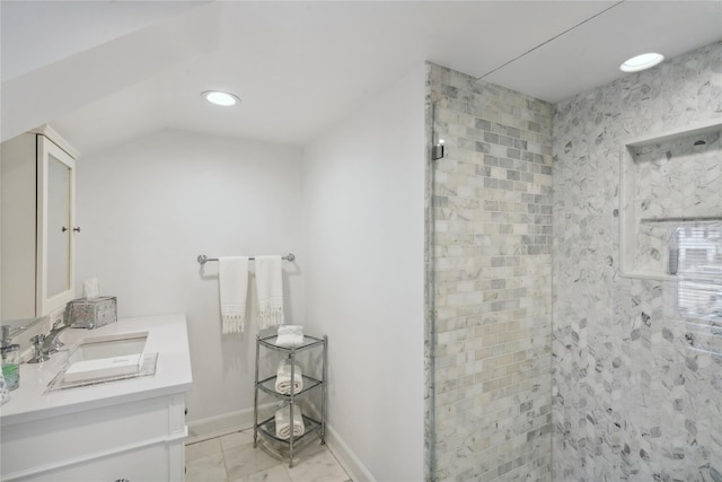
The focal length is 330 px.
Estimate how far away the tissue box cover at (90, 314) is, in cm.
181.2
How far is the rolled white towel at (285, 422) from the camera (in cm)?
212.1
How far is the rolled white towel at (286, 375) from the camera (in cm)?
214.6
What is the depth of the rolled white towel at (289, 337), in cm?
221.1
